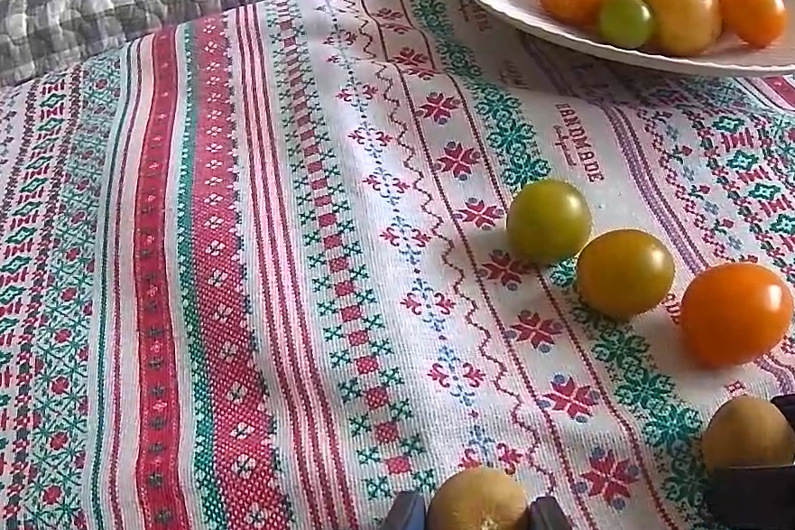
(1) To sit in the horizontal centre of the image, should the orange tomato at (738,310) move right or left?
Solution: Left.
(2) Can you tell me if the orange tomato at (738,310) is right or left of the yellow-green tomato at (548,224) in this shot?
Solution: Right.
(3) Does the yellow-green tomato at (548,224) measure more than 5.2cm in width?
Solution: No.
(4) If the patterned cloth at (202,285) stays put, which way does the yellow-green tomato at (548,224) go to reach it, right or left?
Solution: Left.
(5) Up or down in the image: which way must the yellow-green tomato at (548,224) move to reach the orange tomato at (738,310)?
Solution: Down.
